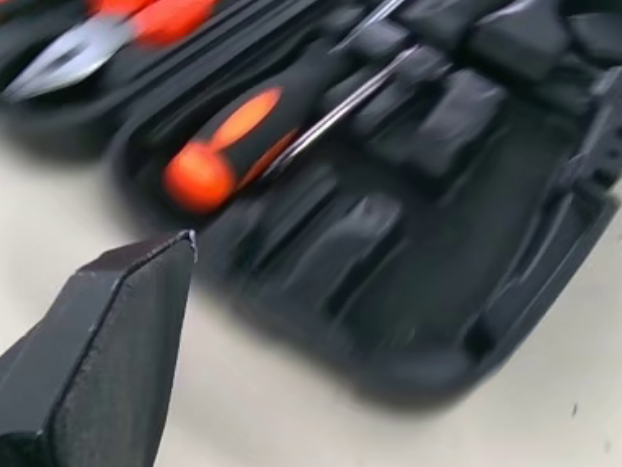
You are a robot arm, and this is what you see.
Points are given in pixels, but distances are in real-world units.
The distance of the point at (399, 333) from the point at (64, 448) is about 14 cm.
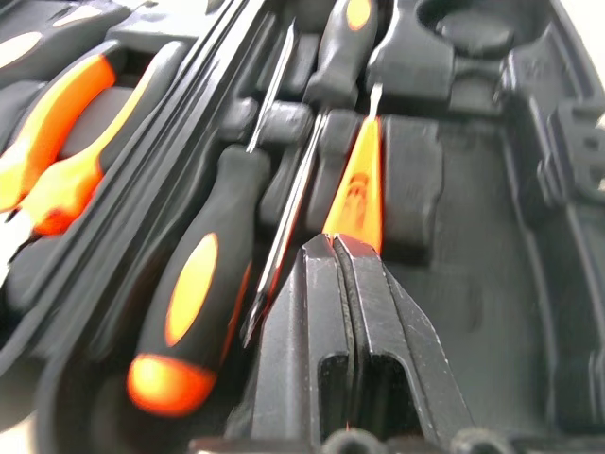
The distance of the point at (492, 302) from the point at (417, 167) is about 5 cm.
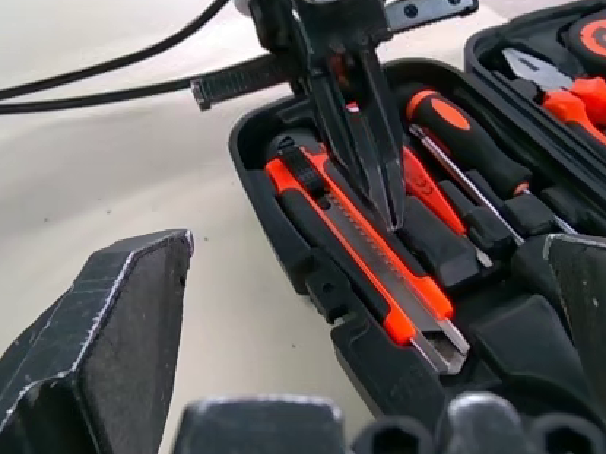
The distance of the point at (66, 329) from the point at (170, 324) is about 3 cm.
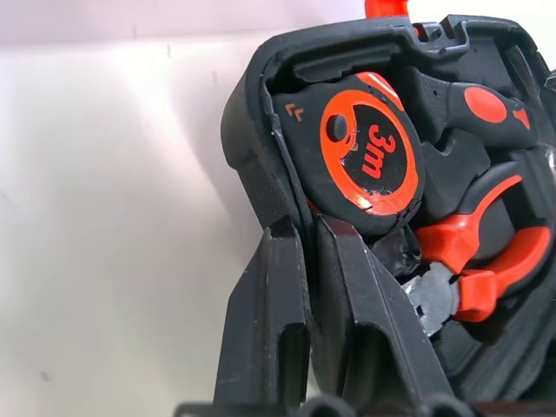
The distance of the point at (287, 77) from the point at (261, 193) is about 4 cm.
